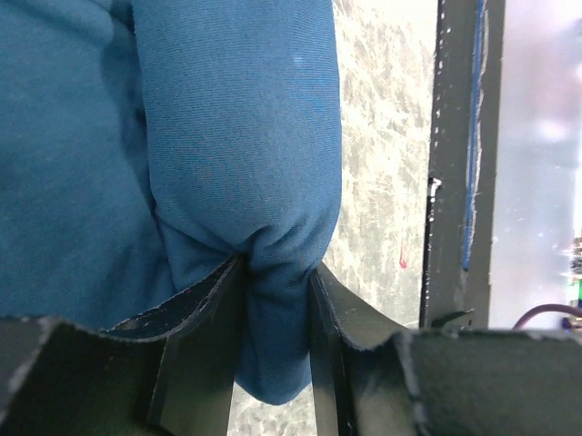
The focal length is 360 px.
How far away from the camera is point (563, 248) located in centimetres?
57.7

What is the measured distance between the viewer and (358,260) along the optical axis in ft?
0.77

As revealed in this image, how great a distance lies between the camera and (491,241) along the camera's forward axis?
1.203 ft

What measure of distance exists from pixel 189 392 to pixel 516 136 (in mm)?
446

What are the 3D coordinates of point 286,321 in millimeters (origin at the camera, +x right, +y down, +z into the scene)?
(-1, 38, 133)

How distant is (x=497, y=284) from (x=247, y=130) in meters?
0.38

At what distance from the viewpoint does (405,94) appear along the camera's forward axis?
0.839 feet

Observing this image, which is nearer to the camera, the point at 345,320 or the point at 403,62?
the point at 345,320

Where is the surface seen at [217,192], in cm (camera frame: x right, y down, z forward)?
(-2.4, -0.9, 11.8)

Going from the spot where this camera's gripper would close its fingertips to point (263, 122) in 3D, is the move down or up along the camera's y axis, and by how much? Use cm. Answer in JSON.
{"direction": "up", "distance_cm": 4.9}

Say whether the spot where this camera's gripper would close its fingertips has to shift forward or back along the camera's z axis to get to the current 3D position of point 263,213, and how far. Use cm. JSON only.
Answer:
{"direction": "back", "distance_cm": 3.1}

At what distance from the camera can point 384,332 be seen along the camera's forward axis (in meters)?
0.07

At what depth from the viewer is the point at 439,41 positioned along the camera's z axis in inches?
11.11

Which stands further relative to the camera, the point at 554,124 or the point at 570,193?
the point at 570,193

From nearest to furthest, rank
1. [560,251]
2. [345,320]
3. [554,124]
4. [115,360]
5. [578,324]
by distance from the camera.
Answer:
[115,360] < [345,320] < [554,124] < [560,251] < [578,324]

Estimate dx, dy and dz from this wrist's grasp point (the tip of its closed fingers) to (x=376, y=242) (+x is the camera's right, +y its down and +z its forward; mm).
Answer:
(66, -3, 97)

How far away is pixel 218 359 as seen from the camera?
0.328ft

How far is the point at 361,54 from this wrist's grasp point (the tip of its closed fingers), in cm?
15.1

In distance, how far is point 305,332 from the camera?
13.7 centimetres

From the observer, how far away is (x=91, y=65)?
122mm

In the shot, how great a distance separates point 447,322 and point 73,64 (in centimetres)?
31.6

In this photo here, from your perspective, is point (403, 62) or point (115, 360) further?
point (403, 62)

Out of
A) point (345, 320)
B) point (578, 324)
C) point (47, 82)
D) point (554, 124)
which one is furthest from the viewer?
point (578, 324)

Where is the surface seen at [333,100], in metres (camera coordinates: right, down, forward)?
(0.016, -0.045, 0.133)

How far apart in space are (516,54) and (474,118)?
5.09 inches

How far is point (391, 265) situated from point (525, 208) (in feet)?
0.92

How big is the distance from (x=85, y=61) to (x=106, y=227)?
0.06m
